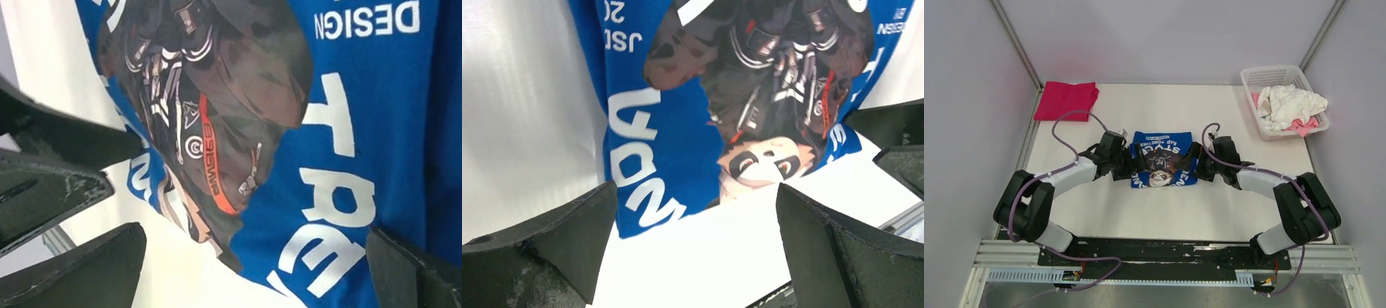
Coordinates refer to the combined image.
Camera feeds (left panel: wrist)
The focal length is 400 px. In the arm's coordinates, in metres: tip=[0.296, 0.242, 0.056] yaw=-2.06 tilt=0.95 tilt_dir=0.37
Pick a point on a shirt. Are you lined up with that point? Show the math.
Shirt: pixel (366, 106)
Where the gripper would land if lowered vertically: (284, 223)
Offset right in the picture ≈ 0.037 m
Offset up in the picture ≈ 0.050 m
Picture right, in the arm's axes = (cos(yaw), sin(yaw)) = (cos(-2.06), sin(-2.06)) = (-0.470, -0.883)
Picture up, in the arm's axes = (-sin(yaw), cos(yaw)) = (0.883, -0.470)
Move = offset right × picture right + offset up × picture up = 0.037 × (-0.470, -0.883) + 0.050 × (0.883, -0.470) = (0.027, -0.056) m
Goal = tip + move = (0.296, 0.242) + (0.027, -0.056) = (0.323, 0.186) m
Length of the move = √(0.027² + (-0.056)²) = 0.062 m
Lined up (within 0.02 m)? 0.062 ≥ 0.02, so no
